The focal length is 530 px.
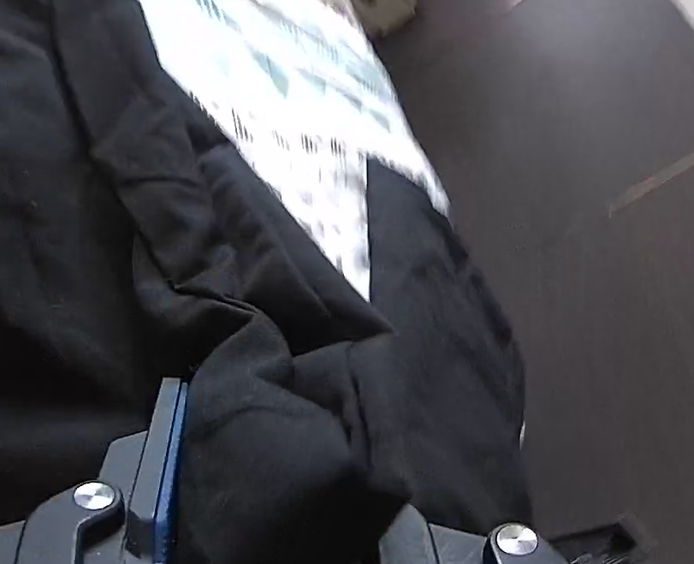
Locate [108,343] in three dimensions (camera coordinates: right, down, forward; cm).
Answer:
(-8.0, 2.2, 16.5)

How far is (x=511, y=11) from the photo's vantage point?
56.97 inches

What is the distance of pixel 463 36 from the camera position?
1.535 metres

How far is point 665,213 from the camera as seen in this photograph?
1.210 meters

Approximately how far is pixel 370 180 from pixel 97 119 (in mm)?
383

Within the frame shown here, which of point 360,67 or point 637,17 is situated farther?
point 637,17

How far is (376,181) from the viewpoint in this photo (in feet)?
1.835

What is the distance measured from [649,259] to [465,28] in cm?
88.9

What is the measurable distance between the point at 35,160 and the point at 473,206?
4.716 ft

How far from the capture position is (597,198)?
131.9 centimetres

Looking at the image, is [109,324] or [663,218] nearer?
[109,324]

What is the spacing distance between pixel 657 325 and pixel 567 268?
301mm

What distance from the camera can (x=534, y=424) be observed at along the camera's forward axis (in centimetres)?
134.6

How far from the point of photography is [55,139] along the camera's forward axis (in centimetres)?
18.6

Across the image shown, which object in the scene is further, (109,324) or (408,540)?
(109,324)

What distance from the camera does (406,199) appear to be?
548mm

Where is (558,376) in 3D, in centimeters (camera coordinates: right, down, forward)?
(58.0, 25.2, 133.9)

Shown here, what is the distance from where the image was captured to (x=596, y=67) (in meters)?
1.315

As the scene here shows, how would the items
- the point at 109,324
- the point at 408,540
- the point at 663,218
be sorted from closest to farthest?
the point at 408,540, the point at 109,324, the point at 663,218

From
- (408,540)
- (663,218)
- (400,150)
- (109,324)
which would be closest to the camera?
(408,540)

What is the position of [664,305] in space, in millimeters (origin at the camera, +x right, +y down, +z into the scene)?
(836, 65, 1196)

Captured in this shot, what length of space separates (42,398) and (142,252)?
0.213 feet

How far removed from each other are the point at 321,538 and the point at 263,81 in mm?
478
